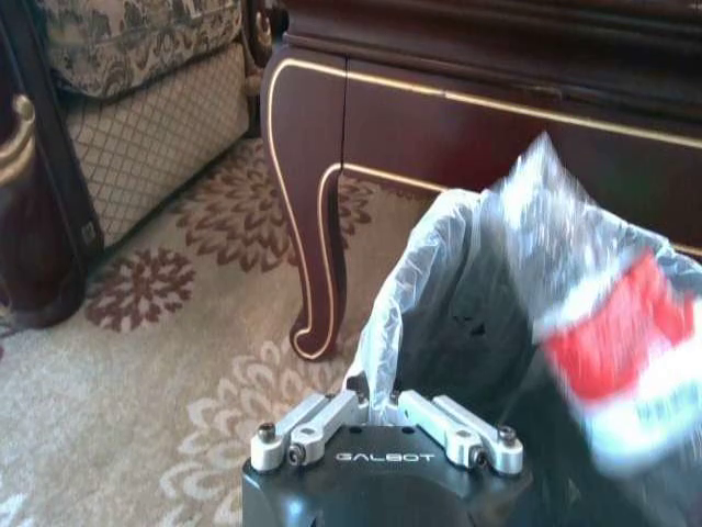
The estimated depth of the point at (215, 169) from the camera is 115.1 cm.
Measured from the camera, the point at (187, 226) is 94.5 cm away.
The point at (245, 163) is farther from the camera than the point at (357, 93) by 73.4 cm.
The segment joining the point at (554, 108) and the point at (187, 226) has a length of 86.9 cm.
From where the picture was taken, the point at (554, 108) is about 40.1 cm away.
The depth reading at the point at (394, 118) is 45.5 cm.
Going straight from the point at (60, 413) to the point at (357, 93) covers 61.2 cm.
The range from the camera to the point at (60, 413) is 57.9 cm.
